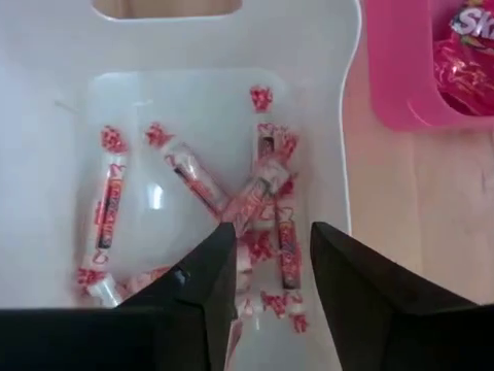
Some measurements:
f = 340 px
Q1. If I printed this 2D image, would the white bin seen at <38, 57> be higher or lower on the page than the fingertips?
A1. Higher

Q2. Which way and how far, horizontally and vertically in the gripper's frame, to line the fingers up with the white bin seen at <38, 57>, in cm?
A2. Left 10.1 centimetres, up 5.6 centimetres

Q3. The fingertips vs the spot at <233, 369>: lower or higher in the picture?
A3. Higher

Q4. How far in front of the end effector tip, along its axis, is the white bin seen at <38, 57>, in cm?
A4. 5.5 centimetres

